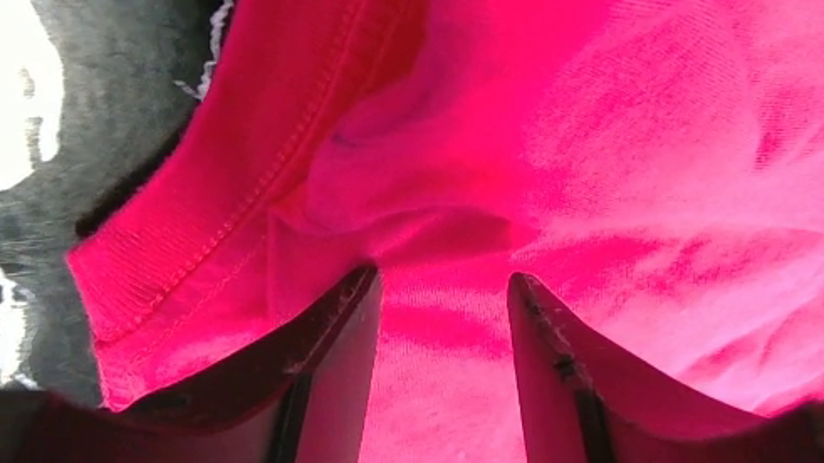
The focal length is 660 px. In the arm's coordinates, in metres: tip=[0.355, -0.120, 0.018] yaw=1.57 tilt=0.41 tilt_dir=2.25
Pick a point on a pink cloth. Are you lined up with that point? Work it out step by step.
Pink cloth: pixel (633, 49)
Where the gripper would land: (432, 273)
Gap right in the picture: about 0.041 m
Gap up in the picture: about 0.052 m
Picture right, in the arm's axes = (cos(yaw), sin(yaw)) = (cos(1.57), sin(1.57)) = (0.001, 1.000)
Picture up, in the arm's axes = (-sin(yaw), cos(yaw)) = (-1.000, 0.001)
Move = gap right * picture right + gap up * picture up = 0.041 * (0.001, 1.000) + 0.052 * (-1.000, 0.001) = (-0.052, 0.041) m
New position = tip + move = (0.355, -0.120) + (-0.052, 0.041) = (0.303, -0.079) m
Distance to move = sqrt((-0.052)^2 + 0.041^2) = 0.066 m
Lined up (within 0.02 m)? 0.066 >= 0.02, so no
